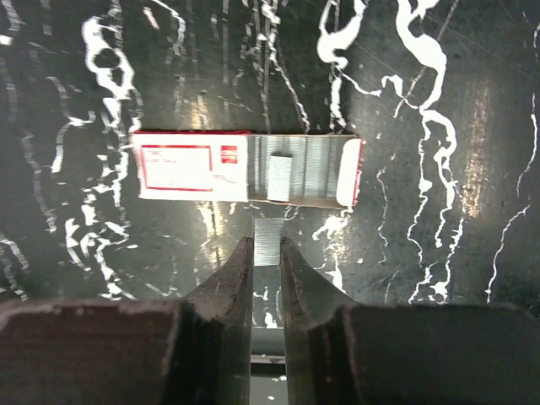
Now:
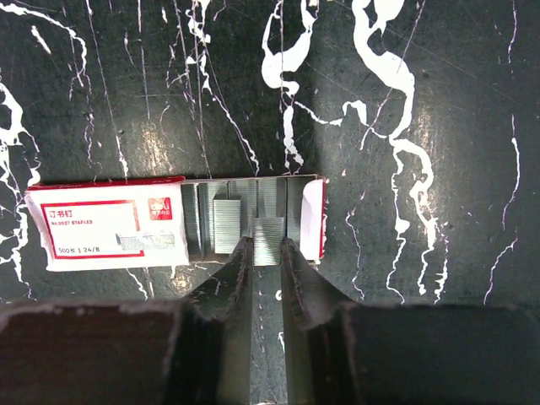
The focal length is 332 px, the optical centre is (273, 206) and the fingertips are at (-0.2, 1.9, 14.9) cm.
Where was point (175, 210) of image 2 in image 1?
[240, 156]
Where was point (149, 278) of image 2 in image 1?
[215, 211]
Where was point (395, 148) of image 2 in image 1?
[424, 118]
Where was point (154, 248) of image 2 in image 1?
[222, 186]
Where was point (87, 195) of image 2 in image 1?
[175, 140]
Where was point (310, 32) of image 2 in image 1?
[361, 16]
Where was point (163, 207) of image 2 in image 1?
[231, 154]
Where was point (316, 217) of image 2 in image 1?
[352, 172]
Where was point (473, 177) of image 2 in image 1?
[492, 147]
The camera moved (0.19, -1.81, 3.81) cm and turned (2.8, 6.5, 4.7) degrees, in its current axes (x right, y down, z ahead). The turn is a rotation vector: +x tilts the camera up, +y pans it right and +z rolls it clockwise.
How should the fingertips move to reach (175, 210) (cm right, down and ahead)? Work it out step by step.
Same point in image 1: (240, 156)
Lens distortion: small
With the camera's turn undone = (240, 156) rotated by (-2.8, -6.5, -4.7) degrees = (198, 176)
Parallax in y = 176 − 210 = -34 px
Pixels from centre = 176 − 206 = -30 px
Depth = (focal length × move down − pixels from centre × move ahead) ÷ parallax = (332 × (-1.81) − (-30) × 3.81) ÷ (-34) = (-600.92 − (-114.3)) ÷ (-34) = -486.62 ÷ (-34) = 14.3 cm
Right of the camera = (x − centre x) × depth ÷ focal length = (175 − 273) × 14.3 ÷ 332 = -4.2 cm
Down from the camera = (y − centre y) × depth ÷ focal length = (210 − 206) × 14.3 ÷ 332 = 0.2 cm
Offset = (right, down, depth) − fingertips = (-4.2, 0.2, 14.3) − (-0.2, 1.9, 14.9) = (-4.0, -1.7, -0.6) cm
Is that point where the fingertips would close? maybe
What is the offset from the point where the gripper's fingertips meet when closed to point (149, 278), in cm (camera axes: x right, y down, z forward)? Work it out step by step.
Same point in image 1: (215, 211)
Lens distortion: small
With the camera's turn undone = (215, 211) rotated by (-2.8, -6.5, -4.7) degrees = (176, 234)
Parallax in y = 234 − 278 = -44 px
Pixels from centre = 234 − 206 = 28 px
Depth = (focal length × move down − pixels from centre × move ahead) ÷ parallax = (332 × (-1.81) − 28 × 3.81) ÷ (-44) = (-600.92 − 106.68) ÷ (-44) = -707.6 ÷ (-44) = 16.1 cm
Right of the camera = (x − centre x) × depth ÷ focal length = (149 − 273) × 16.1 ÷ 332 = -6.0 cm
Down from the camera = (y − centre y) × depth ÷ focal length = (278 − 206) × 16.1 ÷ 332 = 3.5 cm
Offset = (right, down, depth) − fingertips = (-6.0, 3.5, 16.1) − (-0.2, 1.9, 14.9) = (-5.8, 1.6, 1.2) cm
Is that point where the fingertips would close? no
